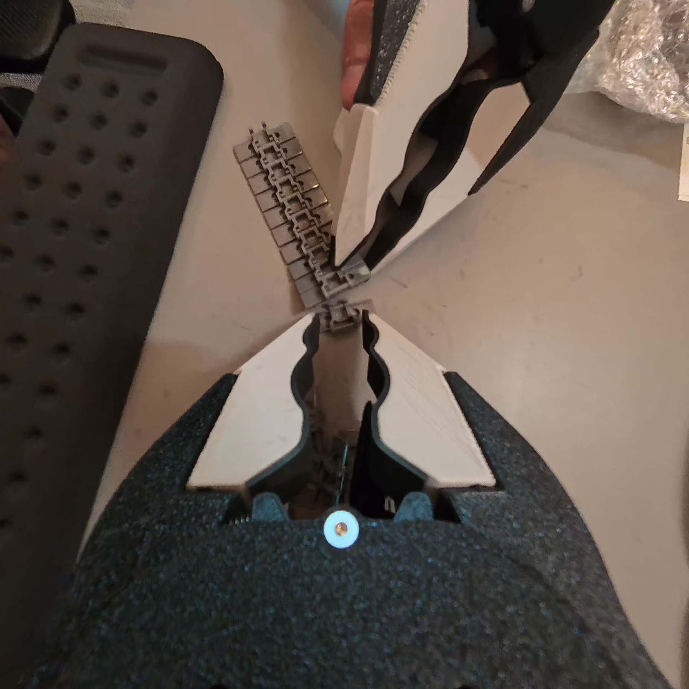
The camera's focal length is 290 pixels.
The strip @ (287, 209) appears at a camera distance of 6.8 inches.
For the beige desk @ (522, 298) versus pixel (343, 72), the deeper object is the beige desk @ (522, 298).
The single grey link @ (337, 317) appears at a camera distance of 6.5 inches.
Pixel (486, 444) has a depth from the camera of 2.8 inches.
Looking through the camera, pixel (538, 62) is about 4.5 inches away.
The depth of pixel (568, 208) is 6.7 inches.
